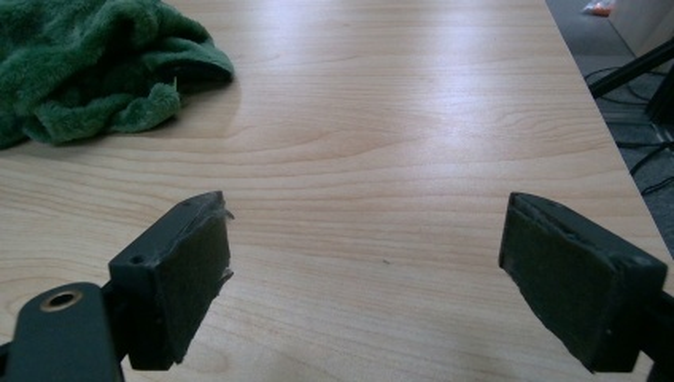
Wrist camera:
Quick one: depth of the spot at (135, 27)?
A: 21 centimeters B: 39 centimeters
A
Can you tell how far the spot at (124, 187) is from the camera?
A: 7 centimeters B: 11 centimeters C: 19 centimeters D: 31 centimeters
C
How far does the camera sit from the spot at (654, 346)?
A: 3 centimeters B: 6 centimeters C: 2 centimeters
B
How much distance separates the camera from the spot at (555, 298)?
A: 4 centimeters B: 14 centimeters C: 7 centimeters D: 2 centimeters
C
